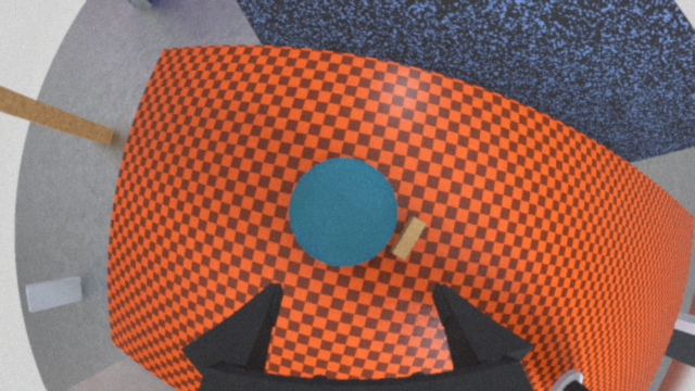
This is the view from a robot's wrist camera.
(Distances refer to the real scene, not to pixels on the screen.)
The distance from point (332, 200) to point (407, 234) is 10.4 centimetres.
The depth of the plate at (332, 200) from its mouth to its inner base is 1.0 centimetres.
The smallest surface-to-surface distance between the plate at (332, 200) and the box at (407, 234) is 0.9 centimetres.
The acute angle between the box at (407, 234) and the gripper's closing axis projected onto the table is 60°.
